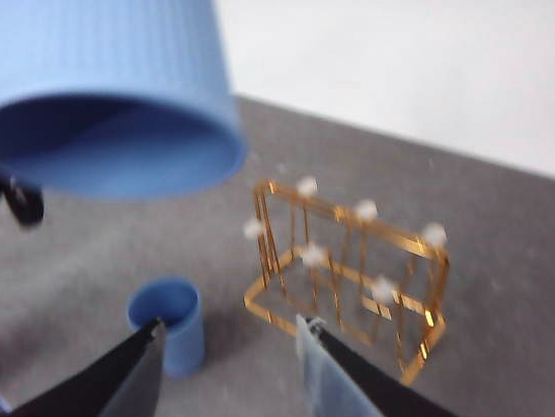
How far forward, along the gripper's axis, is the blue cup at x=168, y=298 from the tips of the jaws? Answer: The blue cup at x=168, y=298 is 37.8 cm ahead.
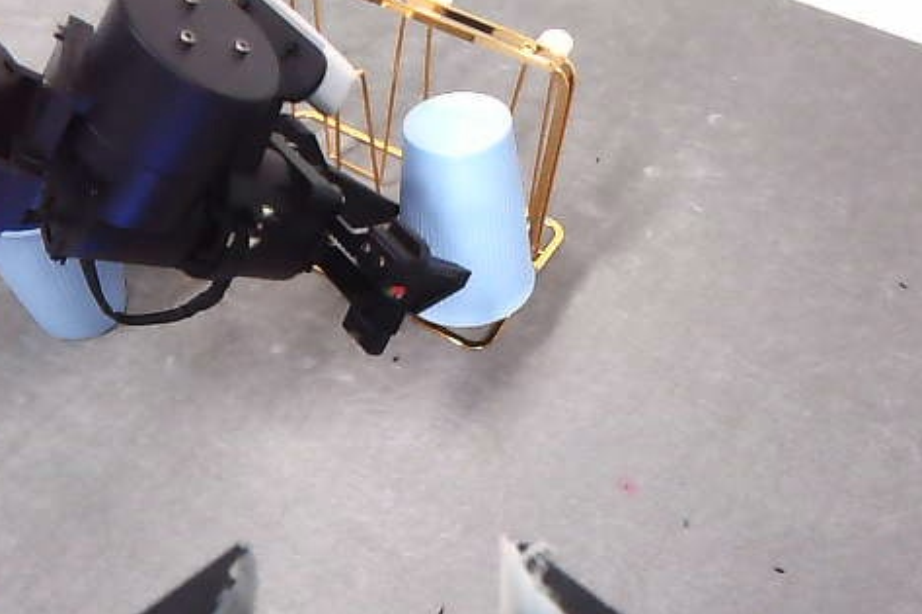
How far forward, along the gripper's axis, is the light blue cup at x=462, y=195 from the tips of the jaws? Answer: The light blue cup at x=462, y=195 is 34.5 cm ahead.
